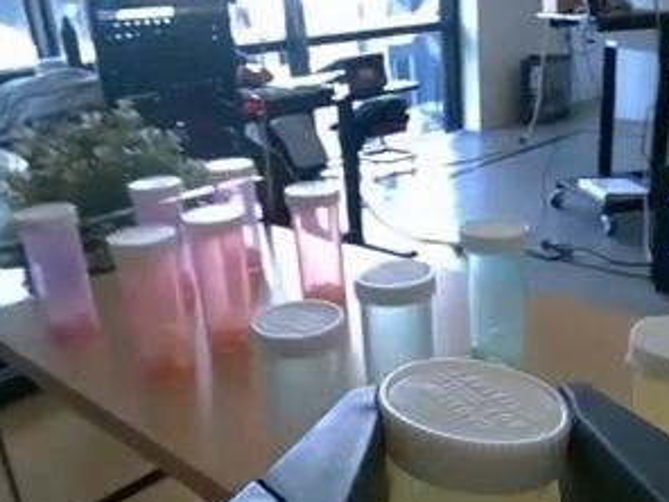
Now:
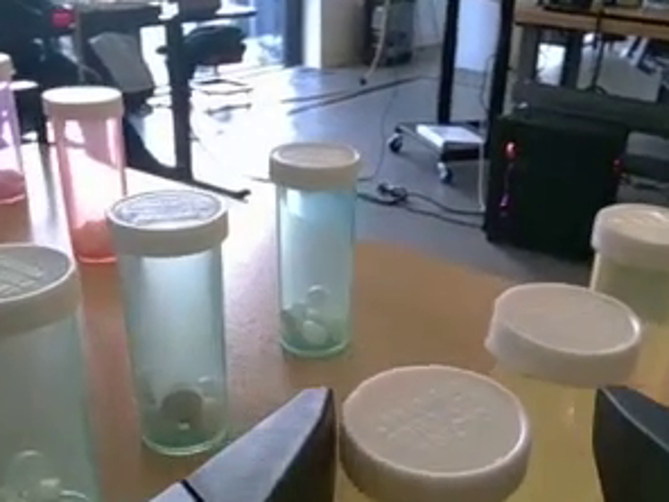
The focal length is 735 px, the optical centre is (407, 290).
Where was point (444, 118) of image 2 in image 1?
[605, 171]
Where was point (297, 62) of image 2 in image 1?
[457, 126]
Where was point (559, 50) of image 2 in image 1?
out of view
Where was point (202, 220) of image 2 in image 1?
[417, 280]
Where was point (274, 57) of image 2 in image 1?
[436, 123]
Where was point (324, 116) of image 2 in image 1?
[485, 176]
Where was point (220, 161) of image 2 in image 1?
[389, 225]
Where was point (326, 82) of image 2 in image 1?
[486, 144]
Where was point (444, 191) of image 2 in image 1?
[609, 243]
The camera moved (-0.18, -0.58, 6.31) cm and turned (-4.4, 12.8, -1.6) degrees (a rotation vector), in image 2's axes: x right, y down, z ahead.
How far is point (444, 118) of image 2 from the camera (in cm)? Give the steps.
Same point in image 1: (605, 171)
Lens distortion: small
With the camera's turn undone = (605, 171) rotated by (4.4, -12.8, 1.6) degrees = (442, 120)
Disparity in x = 442 - 444 = -2 px, too small to triangulate
Estimated depth ≈ 393.5 cm
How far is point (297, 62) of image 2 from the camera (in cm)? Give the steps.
Same point in image 1: (457, 126)
Lens distortion: small
With the camera's turn undone = (457, 126) rotated by (4.4, -12.8, 1.6) degrees = (297, 63)
Disparity in y = 63 - 62 = 1 px, too small to triangulate
Estimated depth ≈ 529.7 cm
